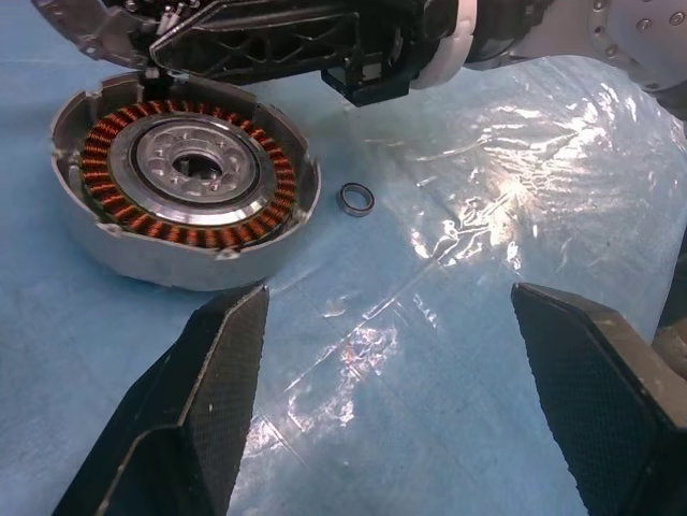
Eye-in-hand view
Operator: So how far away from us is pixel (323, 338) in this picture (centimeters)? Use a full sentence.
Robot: The z-distance from the camera to pixel (323, 338) is 17.4 centimeters.
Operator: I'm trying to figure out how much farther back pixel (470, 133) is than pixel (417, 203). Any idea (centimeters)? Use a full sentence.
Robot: The difference in camera distance, pixel (470, 133) minus pixel (417, 203), is 6.8 centimeters.
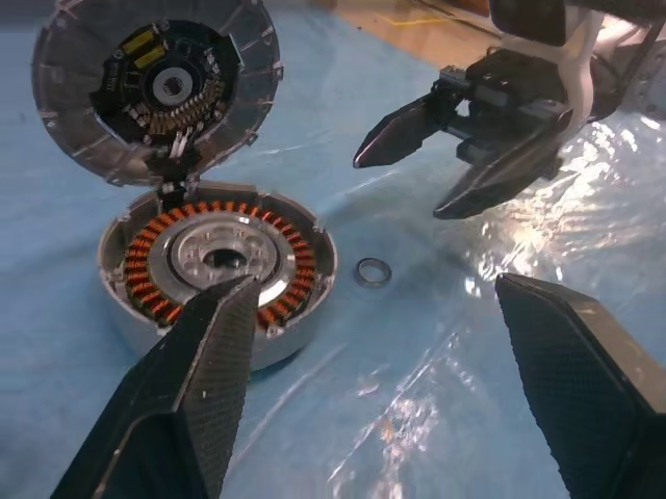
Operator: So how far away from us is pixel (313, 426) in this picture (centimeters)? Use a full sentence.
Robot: The z-distance from the camera to pixel (313, 426) is 15.8 centimeters.
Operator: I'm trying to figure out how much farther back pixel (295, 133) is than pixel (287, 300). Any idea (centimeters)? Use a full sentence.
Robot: The difference in camera distance, pixel (295, 133) minus pixel (287, 300), is 16.3 centimeters.
